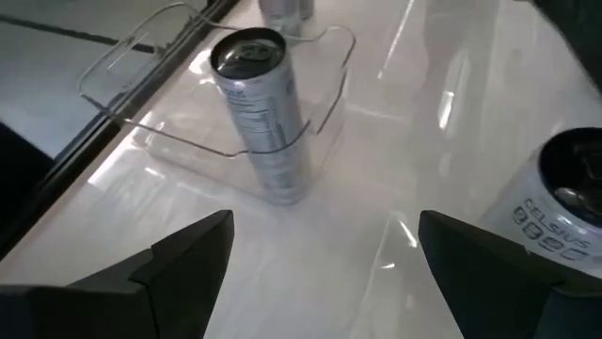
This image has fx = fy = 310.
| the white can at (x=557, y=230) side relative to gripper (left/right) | right |
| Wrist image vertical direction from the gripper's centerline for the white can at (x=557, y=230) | down |
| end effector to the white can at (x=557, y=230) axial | 0.024m |
